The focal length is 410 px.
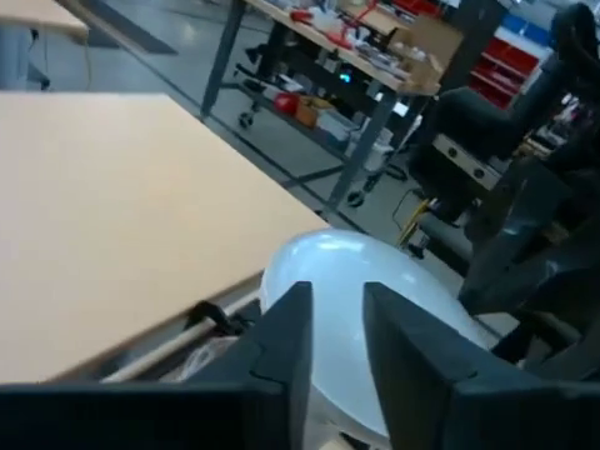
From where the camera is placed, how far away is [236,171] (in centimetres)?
106.8

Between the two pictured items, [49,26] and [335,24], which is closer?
[49,26]

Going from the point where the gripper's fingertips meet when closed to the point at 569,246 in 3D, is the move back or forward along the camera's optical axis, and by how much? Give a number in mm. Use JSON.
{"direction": "forward", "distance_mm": 57}

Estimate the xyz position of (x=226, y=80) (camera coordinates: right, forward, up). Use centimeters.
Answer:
(-50.7, 280.9, 99.9)

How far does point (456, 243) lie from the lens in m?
0.797

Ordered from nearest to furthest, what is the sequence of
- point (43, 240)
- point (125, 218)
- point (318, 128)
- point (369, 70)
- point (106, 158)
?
point (43, 240), point (125, 218), point (106, 158), point (369, 70), point (318, 128)

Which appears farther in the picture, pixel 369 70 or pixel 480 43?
pixel 480 43

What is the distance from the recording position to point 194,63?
3520 mm

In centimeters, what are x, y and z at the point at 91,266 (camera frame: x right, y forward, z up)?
(-33.3, 64.5, -6.7)

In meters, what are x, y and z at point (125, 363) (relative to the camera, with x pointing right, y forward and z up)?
(-0.247, 0.569, -0.196)

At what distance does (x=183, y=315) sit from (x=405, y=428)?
2.034 ft

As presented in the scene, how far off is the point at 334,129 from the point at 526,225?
2382 mm

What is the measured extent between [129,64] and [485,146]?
3.241 metres

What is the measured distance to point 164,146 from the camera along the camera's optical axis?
3.329 ft

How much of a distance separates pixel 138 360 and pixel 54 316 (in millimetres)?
129

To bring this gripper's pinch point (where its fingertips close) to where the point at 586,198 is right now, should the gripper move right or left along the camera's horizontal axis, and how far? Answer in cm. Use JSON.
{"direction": "right", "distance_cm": 11.7}

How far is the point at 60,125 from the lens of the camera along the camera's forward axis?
2.966 feet

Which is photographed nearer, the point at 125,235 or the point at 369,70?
the point at 125,235

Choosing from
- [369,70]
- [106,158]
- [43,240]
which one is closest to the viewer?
[43,240]

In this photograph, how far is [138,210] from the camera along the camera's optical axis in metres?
0.792

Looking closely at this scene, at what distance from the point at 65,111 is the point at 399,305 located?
1081mm

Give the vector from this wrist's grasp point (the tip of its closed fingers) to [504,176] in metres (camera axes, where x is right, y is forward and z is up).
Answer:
(0.091, 0.091, 0.044)

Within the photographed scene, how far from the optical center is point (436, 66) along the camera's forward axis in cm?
208.6

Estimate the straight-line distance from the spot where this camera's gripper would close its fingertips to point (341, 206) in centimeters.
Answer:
255.5

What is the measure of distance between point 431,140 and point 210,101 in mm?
2689

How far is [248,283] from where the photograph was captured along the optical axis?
0.775m

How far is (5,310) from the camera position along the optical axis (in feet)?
1.747
